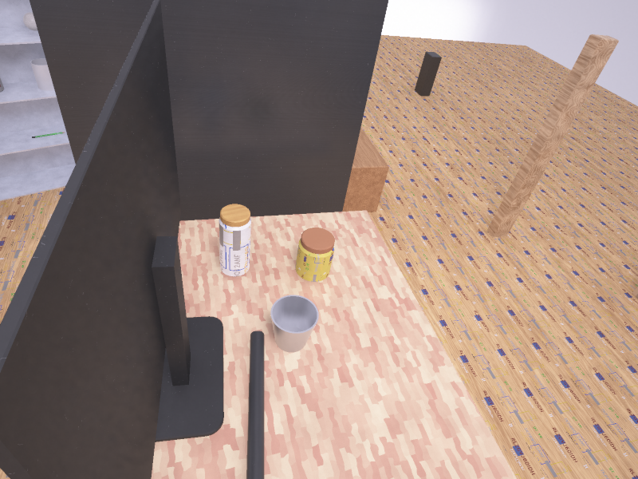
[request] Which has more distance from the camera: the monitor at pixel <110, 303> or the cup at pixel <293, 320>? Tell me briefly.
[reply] The cup sits farther back.
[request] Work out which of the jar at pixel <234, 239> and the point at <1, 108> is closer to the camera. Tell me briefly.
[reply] I'd say the jar at pixel <234, 239>.
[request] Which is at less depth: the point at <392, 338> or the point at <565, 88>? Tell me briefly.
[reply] The point at <392, 338> is the nearer one.
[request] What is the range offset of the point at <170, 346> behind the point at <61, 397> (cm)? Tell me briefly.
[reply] About 37.3 centimeters further away.
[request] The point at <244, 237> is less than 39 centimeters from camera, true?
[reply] no
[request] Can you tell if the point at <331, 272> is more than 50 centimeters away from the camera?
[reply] yes
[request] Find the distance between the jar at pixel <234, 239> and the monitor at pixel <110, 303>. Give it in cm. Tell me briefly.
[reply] Best guess: 48.2 centimeters.
